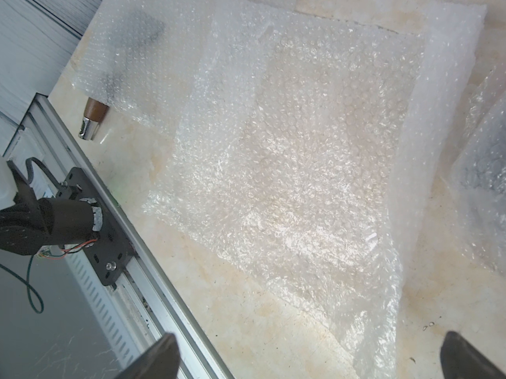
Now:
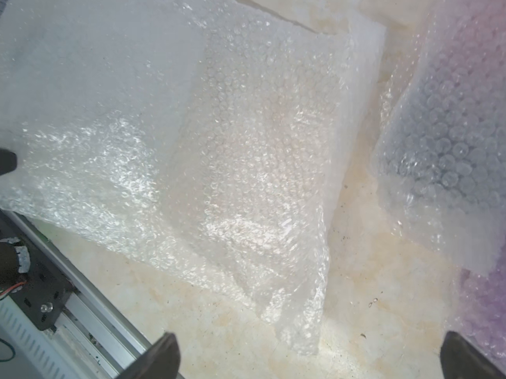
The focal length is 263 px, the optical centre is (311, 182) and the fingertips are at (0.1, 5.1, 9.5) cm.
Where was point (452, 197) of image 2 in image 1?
out of view
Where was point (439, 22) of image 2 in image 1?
out of view
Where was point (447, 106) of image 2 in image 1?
out of view
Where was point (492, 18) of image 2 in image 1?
out of view
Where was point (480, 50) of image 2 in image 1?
out of view
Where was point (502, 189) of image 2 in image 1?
out of view
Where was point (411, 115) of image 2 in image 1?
out of view
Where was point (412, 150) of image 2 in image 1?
out of view
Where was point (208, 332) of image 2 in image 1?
[249, 319]
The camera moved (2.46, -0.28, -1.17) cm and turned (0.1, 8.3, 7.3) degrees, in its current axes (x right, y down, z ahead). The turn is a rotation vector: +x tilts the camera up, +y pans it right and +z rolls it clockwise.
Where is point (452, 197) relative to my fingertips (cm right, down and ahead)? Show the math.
In image 1: out of view, so can't triangulate
Estimated depth ≈ 16.8 cm
Right of the camera = (x - centre x) × depth / focal length = (452 - 311) × 16.8 / 263 = 9.0 cm
Down from the camera = (y - centre y) × depth / focal length = (197 - 182) × 16.8 / 263 = 1.0 cm
Offset = (right, down, depth) - fingertips = (9.0, 1.0, 16.8) - (0.1, 5.1, 9.5) = (8.9, -4.1, 7.3) cm
Between the fingers? no
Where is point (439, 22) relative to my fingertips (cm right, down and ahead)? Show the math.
In image 1: out of view, so can't triangulate
Estimated depth ≈ 19.5 cm
Right of the camera ≈ 9.5 cm
Down from the camera ≈ -11.2 cm
Offset = (right, down, depth) - fingertips = (9.5, -11.2, 19.5) - (0.1, 5.1, 9.5) = (9.4, -16.3, 10.0) cm
Between the fingers? no
